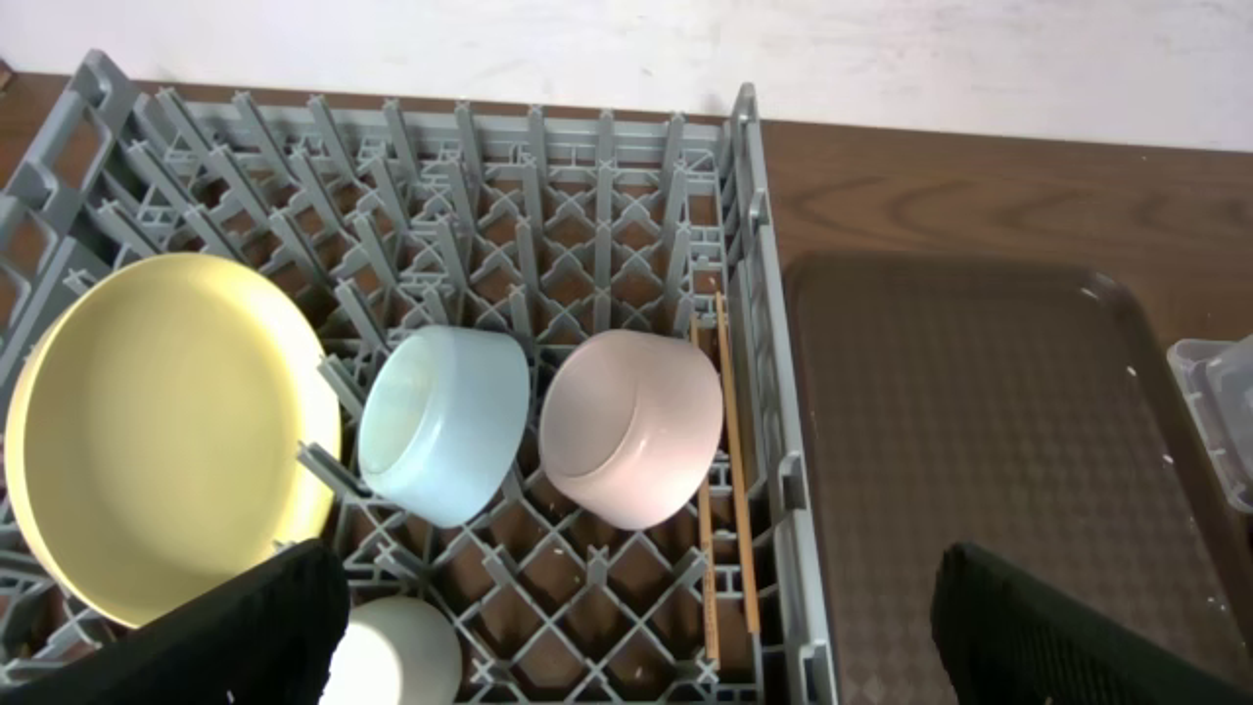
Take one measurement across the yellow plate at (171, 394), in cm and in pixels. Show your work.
Real span ≈ 16.9 cm
Edges: (14, 508), (319, 350)
Apparent span = √((319 − 14)² + (508 − 350)²) = 343 px
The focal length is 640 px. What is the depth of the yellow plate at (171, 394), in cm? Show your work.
Depth = focal length × real span ÷ apparent span = 640 × 16.9 ÷ 343 = 31.5 cm
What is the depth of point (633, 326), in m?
0.47
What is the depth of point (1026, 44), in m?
0.53
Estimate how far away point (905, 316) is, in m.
0.51
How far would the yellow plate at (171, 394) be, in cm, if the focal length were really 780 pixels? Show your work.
Depth = focal length × real span ÷ apparent span = 780 × 16.9 ÷ 343 = 38.4 cm
